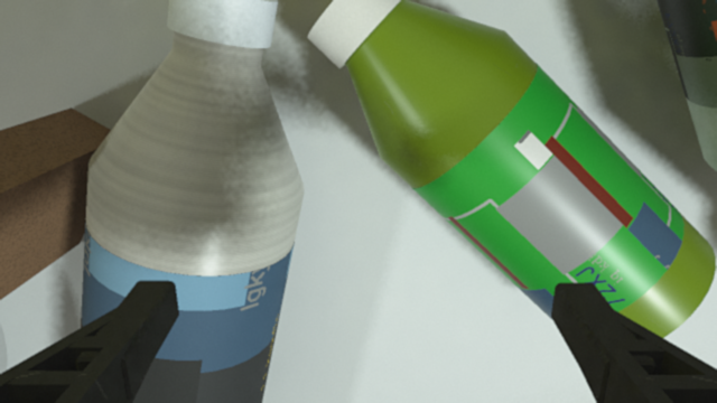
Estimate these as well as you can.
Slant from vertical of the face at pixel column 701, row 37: 20°
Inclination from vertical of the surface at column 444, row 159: 71°
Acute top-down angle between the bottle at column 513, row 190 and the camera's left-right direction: 43°
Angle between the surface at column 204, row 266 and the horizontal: 23°
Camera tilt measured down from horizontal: 69°
